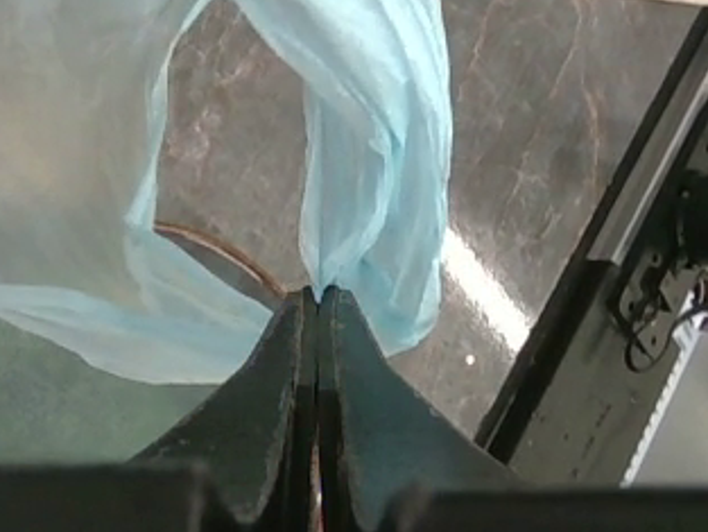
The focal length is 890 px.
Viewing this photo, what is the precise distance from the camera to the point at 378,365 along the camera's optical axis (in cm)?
10.9

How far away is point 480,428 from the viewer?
51.8cm

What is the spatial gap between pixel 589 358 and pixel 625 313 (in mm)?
41

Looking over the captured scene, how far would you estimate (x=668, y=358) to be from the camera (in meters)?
0.639

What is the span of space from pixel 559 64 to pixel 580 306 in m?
0.153

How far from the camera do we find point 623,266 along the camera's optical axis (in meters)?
0.584

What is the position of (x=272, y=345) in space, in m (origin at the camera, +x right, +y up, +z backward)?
(-0.010, -0.010, -0.115)

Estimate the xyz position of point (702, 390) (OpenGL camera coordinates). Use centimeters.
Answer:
(26.3, -9.3, -68.7)

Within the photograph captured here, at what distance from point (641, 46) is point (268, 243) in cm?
32.5

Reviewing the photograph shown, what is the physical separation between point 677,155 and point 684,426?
20.6 centimetres

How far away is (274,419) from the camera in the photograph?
9.1 cm

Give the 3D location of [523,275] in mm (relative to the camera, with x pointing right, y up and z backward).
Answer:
(99, -5, -526)

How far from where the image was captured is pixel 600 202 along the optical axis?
0.572m

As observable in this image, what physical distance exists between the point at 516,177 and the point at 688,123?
0.184 meters

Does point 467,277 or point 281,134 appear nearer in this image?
point 281,134

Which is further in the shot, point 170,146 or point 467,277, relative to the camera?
point 467,277

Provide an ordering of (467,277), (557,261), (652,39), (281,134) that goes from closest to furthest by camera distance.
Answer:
(281,134), (467,277), (557,261), (652,39)

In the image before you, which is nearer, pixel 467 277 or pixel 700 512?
pixel 700 512

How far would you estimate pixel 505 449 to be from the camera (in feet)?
1.765

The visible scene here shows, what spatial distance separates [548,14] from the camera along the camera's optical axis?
1.690 ft

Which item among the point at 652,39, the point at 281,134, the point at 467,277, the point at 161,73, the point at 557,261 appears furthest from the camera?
the point at 652,39

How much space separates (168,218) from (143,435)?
0.288 ft

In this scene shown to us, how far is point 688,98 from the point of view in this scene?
623 millimetres
